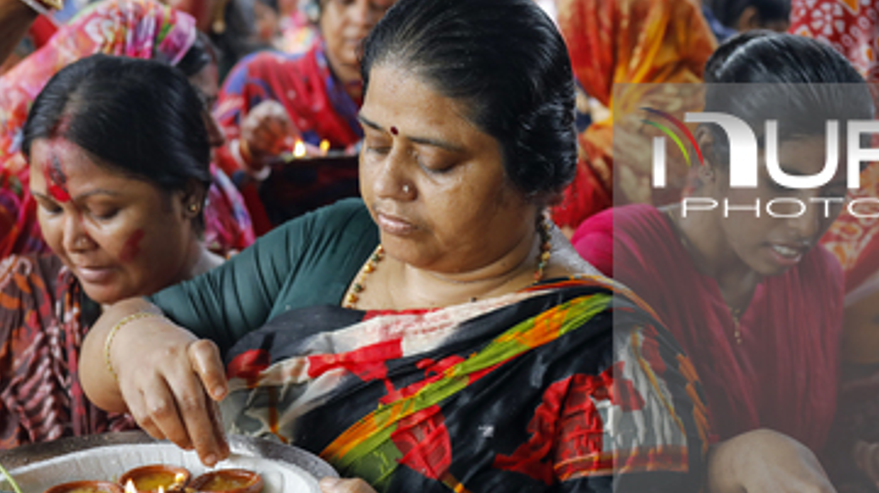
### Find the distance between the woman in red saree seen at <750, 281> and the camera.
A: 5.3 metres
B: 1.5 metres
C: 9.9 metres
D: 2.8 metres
B

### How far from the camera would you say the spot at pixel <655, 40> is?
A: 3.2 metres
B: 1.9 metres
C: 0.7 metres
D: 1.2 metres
B

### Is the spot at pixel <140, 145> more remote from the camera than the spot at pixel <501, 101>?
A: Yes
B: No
A

